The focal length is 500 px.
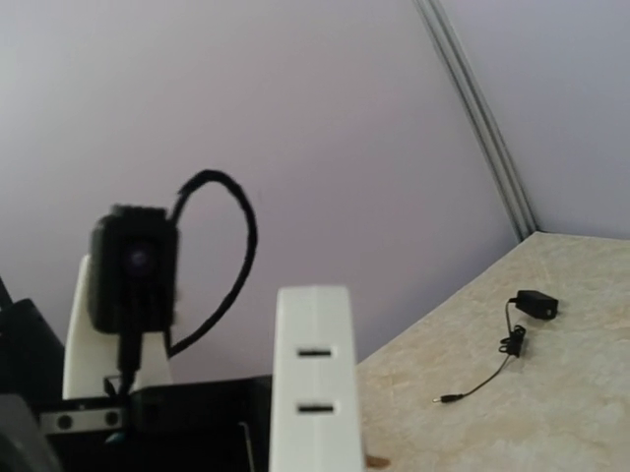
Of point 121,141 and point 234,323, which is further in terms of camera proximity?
point 234,323

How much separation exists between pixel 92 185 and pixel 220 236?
19.8 centimetres

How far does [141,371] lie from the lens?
214 millimetres

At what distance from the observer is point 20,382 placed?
0.758 feet

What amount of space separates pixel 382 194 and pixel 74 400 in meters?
0.67

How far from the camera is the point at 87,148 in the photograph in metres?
0.66

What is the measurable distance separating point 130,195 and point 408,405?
472 mm

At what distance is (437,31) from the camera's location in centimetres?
81.4

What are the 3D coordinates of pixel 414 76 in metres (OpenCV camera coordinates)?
(0.178, -0.272, 0.821)

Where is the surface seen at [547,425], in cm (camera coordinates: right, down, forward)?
(24.2, 19.2, 46.5)

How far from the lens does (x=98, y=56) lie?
654 mm

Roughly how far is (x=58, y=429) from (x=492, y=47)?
2.600 feet

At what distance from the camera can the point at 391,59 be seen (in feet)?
2.64

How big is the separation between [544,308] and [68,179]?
0.66 meters

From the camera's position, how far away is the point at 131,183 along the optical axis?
0.69 m

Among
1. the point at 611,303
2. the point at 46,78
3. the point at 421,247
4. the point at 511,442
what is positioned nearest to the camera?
the point at 511,442

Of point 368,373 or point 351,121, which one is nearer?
point 368,373

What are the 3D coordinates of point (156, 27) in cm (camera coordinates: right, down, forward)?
(-22.2, -30.3, 67.6)

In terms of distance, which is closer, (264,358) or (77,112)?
(77,112)

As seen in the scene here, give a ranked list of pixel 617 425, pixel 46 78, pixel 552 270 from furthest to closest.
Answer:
1. pixel 552 270
2. pixel 46 78
3. pixel 617 425

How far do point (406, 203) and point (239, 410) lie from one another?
66.0 centimetres

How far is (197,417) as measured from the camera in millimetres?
203

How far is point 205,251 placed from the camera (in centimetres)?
72.7
